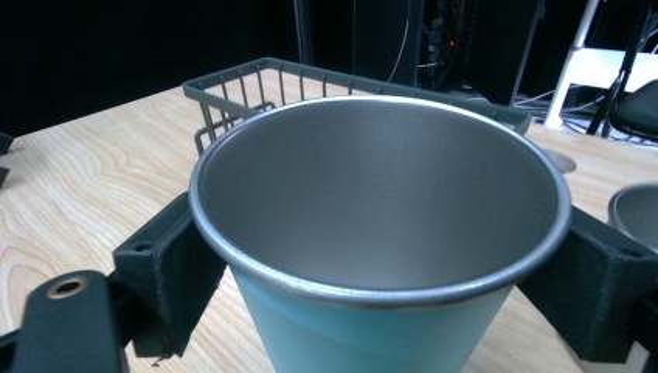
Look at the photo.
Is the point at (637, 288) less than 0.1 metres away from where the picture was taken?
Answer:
yes
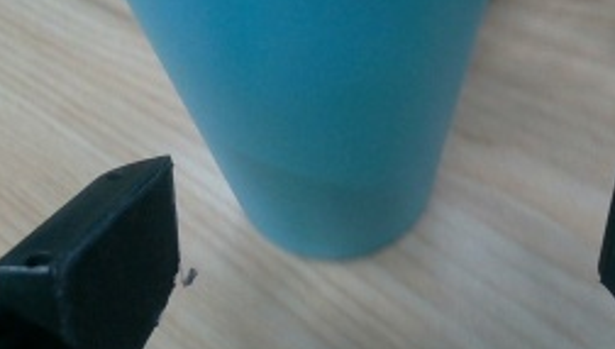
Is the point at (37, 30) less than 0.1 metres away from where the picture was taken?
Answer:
no
